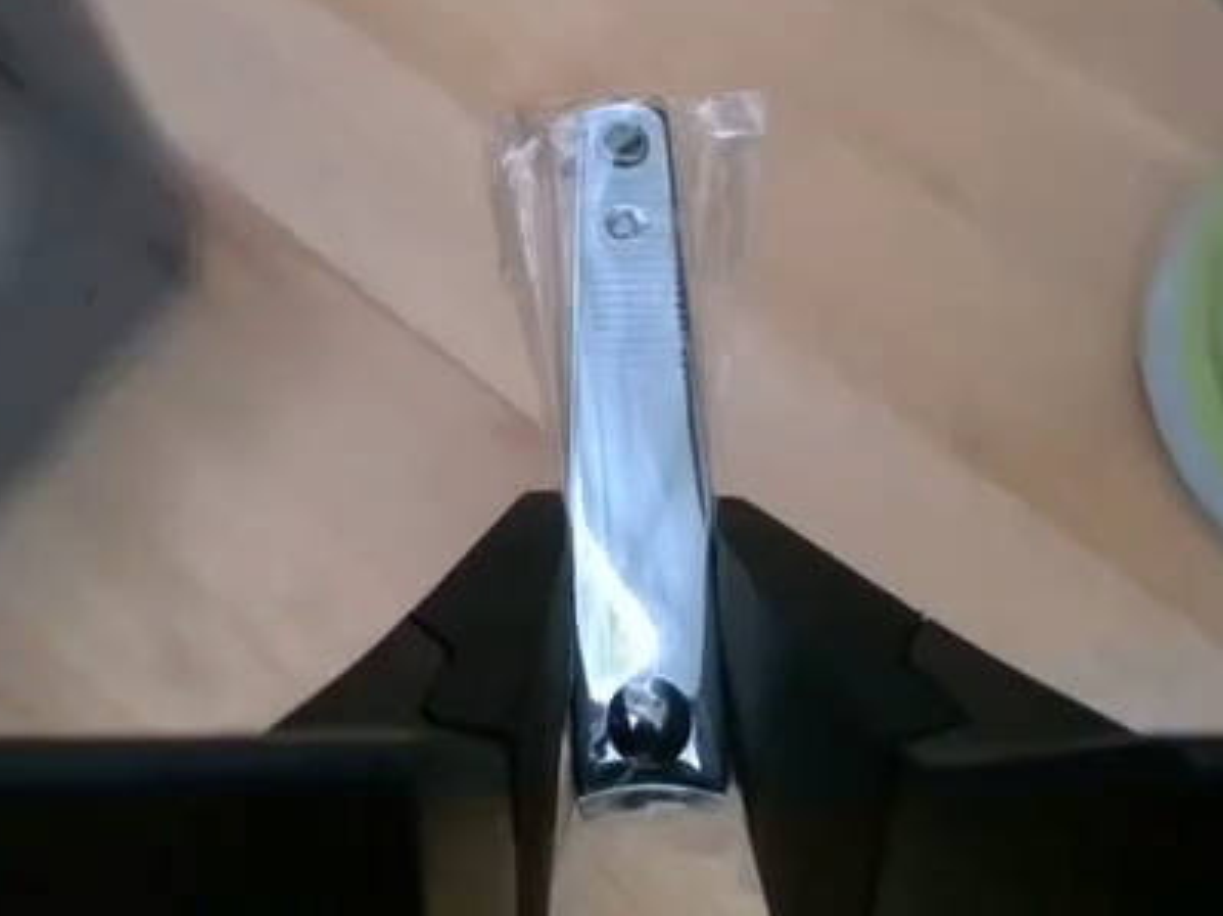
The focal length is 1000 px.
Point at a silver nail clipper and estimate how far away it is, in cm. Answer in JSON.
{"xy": [645, 721], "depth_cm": 8.7}
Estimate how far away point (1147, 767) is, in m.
0.036
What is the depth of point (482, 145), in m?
0.217
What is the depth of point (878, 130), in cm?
21.7
